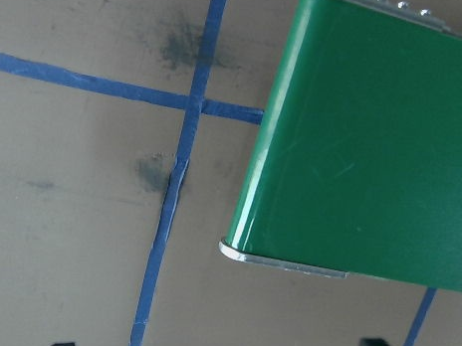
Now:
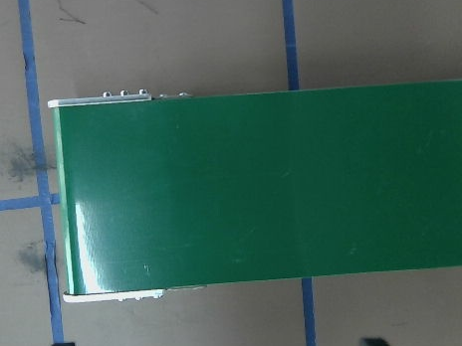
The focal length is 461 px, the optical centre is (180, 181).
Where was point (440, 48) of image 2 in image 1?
out of view
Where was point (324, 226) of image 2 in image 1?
out of view
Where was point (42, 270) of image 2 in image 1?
[160, 192]
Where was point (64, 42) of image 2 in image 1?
out of view
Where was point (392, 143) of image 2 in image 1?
out of view
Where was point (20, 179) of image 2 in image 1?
[172, 66]
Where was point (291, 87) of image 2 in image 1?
out of view
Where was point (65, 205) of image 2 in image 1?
[275, 135]
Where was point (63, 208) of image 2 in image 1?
[269, 138]
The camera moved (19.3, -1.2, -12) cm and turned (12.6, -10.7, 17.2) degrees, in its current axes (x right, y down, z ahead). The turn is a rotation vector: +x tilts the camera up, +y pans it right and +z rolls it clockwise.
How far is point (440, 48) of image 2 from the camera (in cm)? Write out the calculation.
Match in image 1: out of view, so can't triangulate
Depth ≈ 43.8 cm
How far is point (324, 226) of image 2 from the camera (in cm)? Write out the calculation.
Match in image 1: out of view, so can't triangulate
Depth ≈ 37.4 cm
